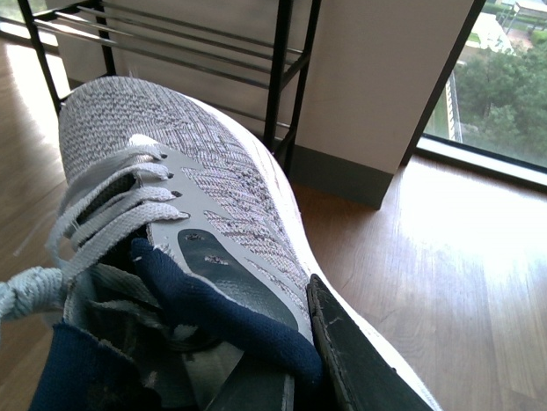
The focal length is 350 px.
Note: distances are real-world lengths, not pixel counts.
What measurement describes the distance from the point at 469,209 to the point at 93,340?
104.5 centimetres

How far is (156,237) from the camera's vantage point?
3.50 inches

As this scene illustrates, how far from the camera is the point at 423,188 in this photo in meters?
0.991

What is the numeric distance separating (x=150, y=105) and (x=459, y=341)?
71.7 centimetres

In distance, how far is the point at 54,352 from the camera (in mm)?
85

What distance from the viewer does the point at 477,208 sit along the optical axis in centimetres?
96.2

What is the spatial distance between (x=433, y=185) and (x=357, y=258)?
1.333 ft

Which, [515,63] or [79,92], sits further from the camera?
[515,63]

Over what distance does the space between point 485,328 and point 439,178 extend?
0.484m

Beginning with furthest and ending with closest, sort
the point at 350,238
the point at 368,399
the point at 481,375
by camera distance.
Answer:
1. the point at 350,238
2. the point at 481,375
3. the point at 368,399

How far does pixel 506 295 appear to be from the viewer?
0.760m

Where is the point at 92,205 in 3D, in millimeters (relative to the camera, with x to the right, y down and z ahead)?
(-60, 0, 115)

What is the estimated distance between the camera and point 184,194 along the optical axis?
0.365 feet

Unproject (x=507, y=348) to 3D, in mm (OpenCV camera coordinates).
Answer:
(453, 276, 669)

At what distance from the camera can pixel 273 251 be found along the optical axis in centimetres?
10.3

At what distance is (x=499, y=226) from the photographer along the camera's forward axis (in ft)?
3.017

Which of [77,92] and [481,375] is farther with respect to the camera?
[481,375]
